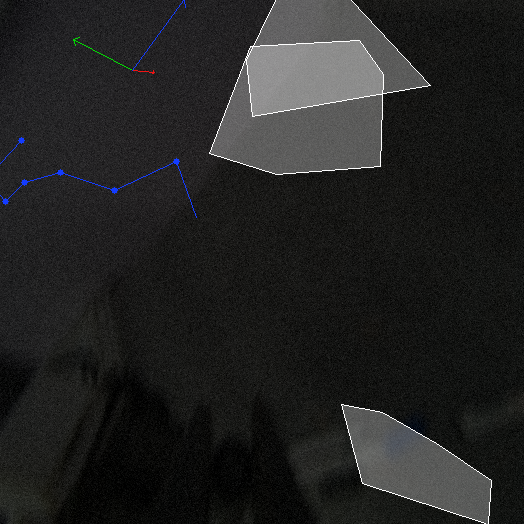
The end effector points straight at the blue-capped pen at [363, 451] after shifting 11.8cm right and 17.1cm down.
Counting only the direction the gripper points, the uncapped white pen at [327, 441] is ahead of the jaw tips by 10.7cm.
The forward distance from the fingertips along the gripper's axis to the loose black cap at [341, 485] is 8.0cm.
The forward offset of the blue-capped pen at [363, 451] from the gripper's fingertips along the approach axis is 9.2cm.
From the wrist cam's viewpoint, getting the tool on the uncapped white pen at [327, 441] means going down.
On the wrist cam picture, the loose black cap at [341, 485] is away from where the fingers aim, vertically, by 19.7cm down.
